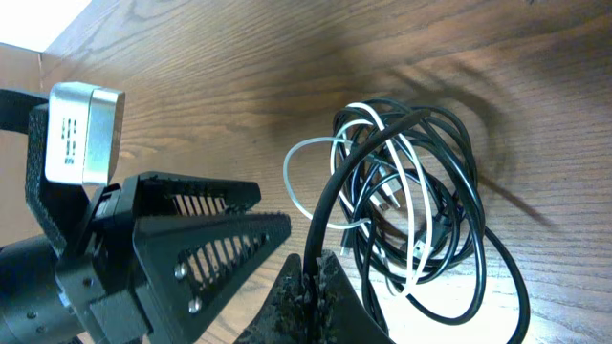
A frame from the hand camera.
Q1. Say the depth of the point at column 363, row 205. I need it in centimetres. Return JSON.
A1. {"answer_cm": 25.1}

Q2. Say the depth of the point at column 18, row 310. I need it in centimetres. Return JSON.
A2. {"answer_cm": 13.7}

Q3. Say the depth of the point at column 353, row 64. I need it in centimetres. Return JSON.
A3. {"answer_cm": 28.3}

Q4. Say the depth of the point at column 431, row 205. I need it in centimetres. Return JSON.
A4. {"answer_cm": 22.9}

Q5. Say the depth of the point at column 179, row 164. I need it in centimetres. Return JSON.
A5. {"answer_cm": 44.7}

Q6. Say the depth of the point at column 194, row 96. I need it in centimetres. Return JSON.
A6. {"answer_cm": 42.6}

